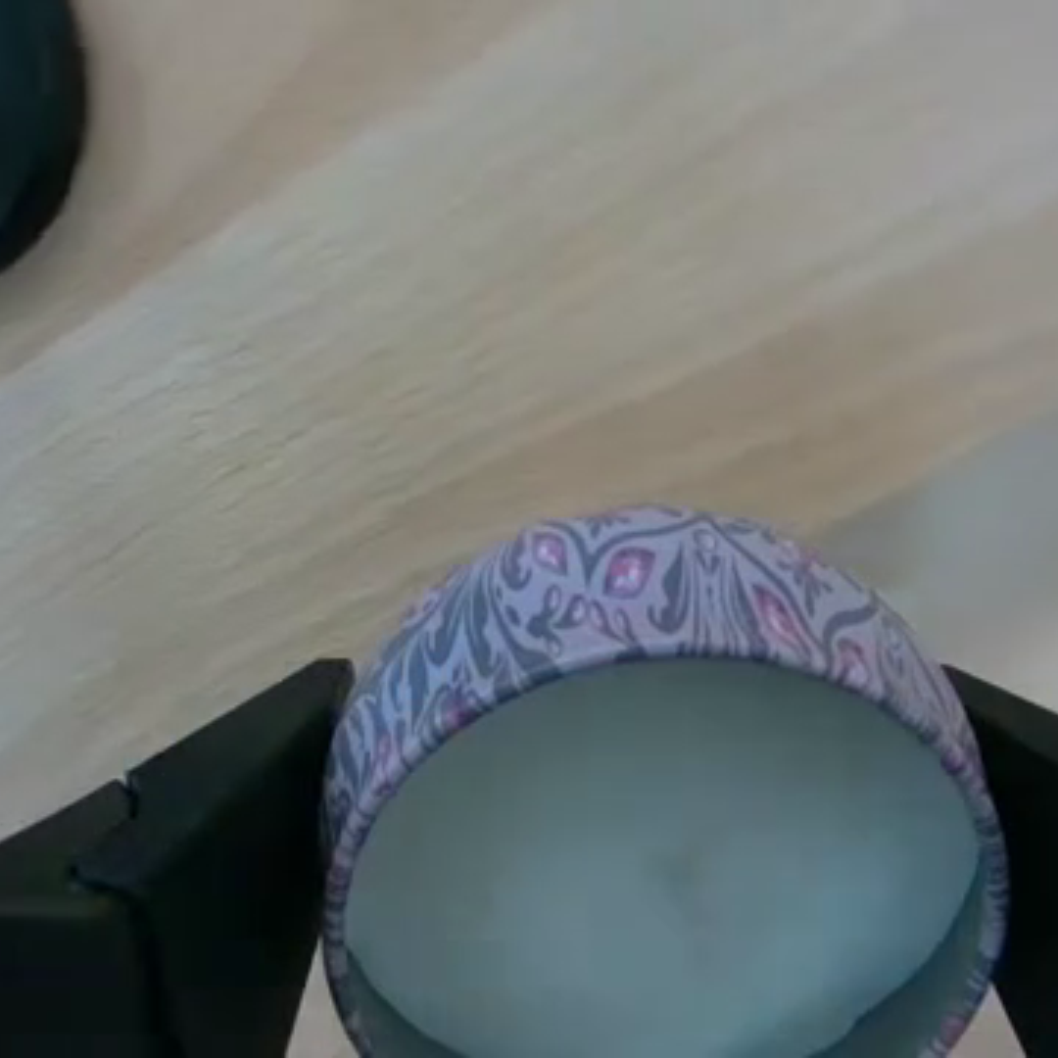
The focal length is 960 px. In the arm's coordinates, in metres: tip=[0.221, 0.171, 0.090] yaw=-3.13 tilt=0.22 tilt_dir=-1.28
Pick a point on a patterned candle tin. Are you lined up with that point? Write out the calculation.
Patterned candle tin: pixel (662, 792)
Going straight down, the gripper lands at: (638, 701)
Offset right in the image ≈ 0.001 m
Offset up in the image ≈ 0.002 m
Image right, in the arm's axes = (cos(yaw), sin(yaw)) = (cos(-3.13), sin(-3.13)) = (-1.000, -0.012)
Image up, in the arm's axes = (-sin(yaw), cos(yaw)) = (0.012, -1.000)
Move = offset right × image right + offset up × image up = 0.001 × (-1.000, -0.012) + 0.002 × (0.012, -1.000) = (-0.001, -0.002) m
New position = tip + move = (0.221, 0.171) + (-0.001, -0.002) = (0.220, 0.169) m
Distance to move = √((-0.001)² + (-0.002)²) = 0.002 m
Lined up (within 0.02 m)? 0.002 < 0.02, so yes
